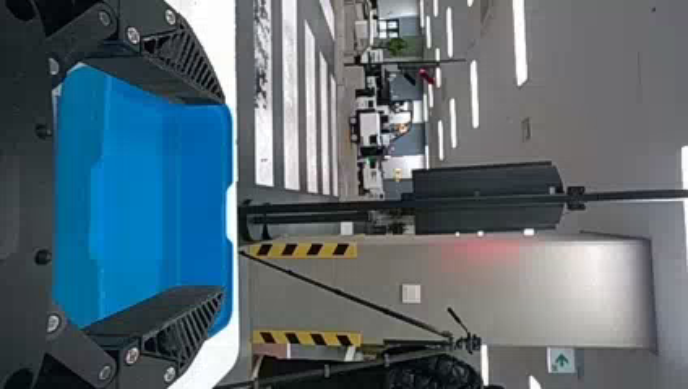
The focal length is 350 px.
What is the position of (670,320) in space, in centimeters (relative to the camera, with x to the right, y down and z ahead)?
(194.5, 77.2, 212.2)

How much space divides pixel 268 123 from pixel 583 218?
2880 mm

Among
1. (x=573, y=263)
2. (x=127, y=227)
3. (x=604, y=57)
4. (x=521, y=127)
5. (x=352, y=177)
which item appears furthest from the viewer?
(x=352, y=177)

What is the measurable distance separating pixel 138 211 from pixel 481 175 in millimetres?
1635

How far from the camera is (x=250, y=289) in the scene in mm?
2590

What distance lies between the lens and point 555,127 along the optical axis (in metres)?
3.599

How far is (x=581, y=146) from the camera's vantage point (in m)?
3.110

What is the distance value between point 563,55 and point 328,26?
396.4 cm

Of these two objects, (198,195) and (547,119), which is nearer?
(198,195)

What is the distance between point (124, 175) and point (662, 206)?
111.30 inches

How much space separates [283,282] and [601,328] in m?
2.155

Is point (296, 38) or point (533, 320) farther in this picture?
point (296, 38)

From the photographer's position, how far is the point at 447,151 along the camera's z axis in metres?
7.603

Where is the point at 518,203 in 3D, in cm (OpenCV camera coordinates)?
(80.1, 5.0, 166.5)

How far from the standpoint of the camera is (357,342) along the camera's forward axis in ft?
8.091

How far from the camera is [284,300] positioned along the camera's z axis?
2.554m

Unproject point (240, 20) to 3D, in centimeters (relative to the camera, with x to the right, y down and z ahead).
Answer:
(-79.3, -126.6, 256.2)

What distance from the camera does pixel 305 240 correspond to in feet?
8.807

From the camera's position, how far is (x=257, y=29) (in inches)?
112.53

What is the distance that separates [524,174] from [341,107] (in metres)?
5.809

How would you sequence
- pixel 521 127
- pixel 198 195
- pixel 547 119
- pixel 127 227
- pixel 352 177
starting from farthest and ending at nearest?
pixel 352 177, pixel 521 127, pixel 547 119, pixel 198 195, pixel 127 227

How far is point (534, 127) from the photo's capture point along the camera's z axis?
13.531ft

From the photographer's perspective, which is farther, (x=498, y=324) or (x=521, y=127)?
(x=521, y=127)
